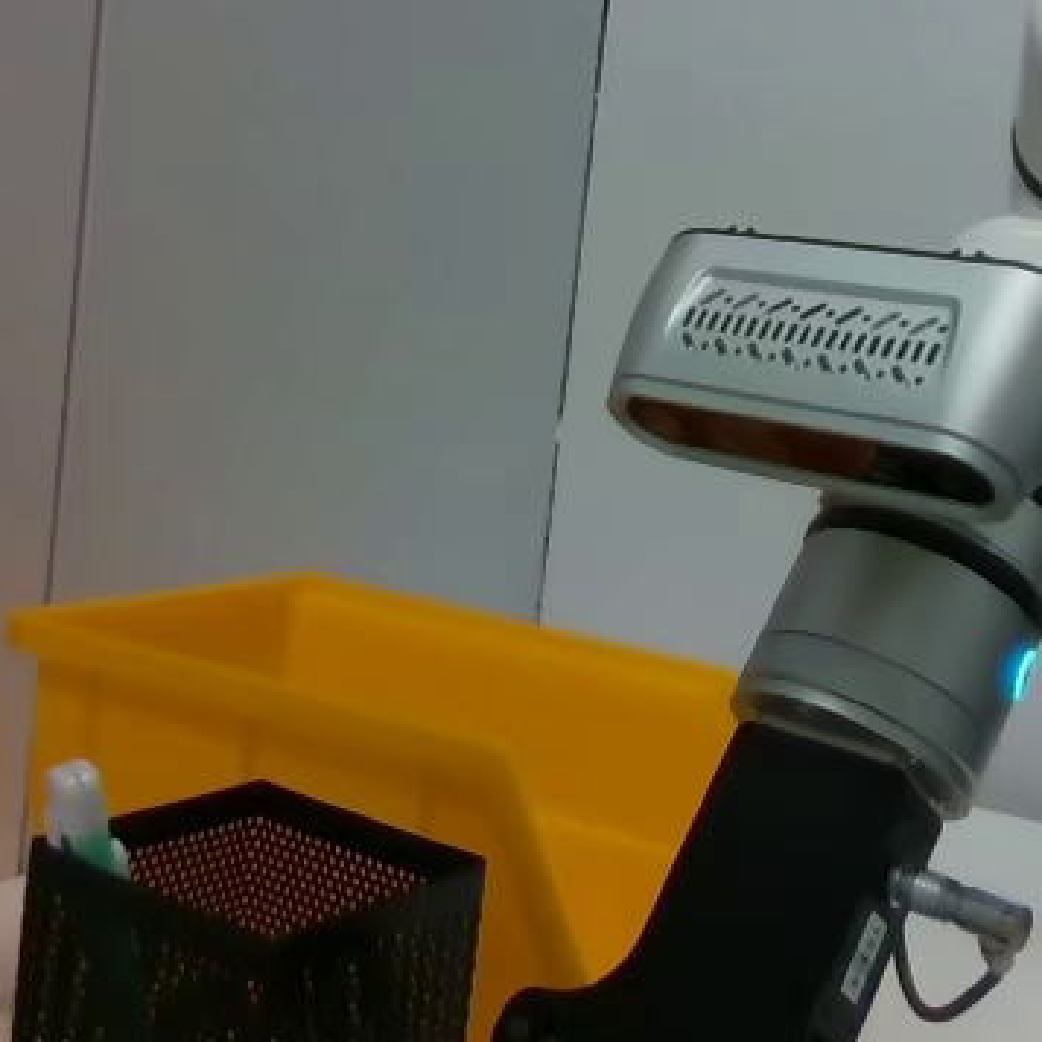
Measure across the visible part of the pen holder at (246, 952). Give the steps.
Real size: about 9.7 cm
Edge pixels: (21, 939), (477, 939)
Size in pixels = 477 - 21 = 456 px
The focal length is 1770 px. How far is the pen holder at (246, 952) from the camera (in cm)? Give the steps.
Distance = focal length * real size / size in pixels = 1770 * 9.7 / 456 = 37.7 cm
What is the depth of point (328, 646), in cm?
63.7
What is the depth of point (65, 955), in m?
0.371
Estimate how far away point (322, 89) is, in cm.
76.2
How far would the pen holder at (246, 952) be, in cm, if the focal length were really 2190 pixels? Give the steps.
Distance = focal length * real size / size in pixels = 2190 * 9.7 / 456 = 46.6 cm
